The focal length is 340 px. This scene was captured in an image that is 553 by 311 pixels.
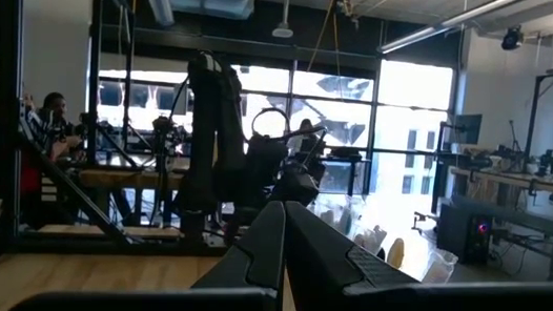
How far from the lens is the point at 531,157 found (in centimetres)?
365.2

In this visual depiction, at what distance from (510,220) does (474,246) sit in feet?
1.210

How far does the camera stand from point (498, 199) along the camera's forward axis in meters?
3.435

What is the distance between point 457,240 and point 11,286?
3.436 m

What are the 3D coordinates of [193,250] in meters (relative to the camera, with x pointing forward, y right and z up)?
(0.704, -0.173, -0.199)

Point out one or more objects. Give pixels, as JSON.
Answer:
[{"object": "seated person", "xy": [56, 117]}]

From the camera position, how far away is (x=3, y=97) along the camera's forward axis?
0.598 metres

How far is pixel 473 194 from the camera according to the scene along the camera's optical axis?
11.798ft

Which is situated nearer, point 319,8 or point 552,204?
point 552,204

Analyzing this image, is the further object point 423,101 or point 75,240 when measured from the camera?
point 423,101

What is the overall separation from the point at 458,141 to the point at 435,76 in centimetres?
115.2

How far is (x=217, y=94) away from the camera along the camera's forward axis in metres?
0.639

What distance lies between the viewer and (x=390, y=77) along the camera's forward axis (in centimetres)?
467.4

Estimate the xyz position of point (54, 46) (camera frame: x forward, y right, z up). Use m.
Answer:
(3.268, -2.210, 1.081)

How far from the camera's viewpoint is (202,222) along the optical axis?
71.4 cm

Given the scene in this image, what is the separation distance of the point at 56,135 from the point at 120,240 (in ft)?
4.632

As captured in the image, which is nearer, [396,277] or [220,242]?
[396,277]

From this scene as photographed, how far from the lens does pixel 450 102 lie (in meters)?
4.754
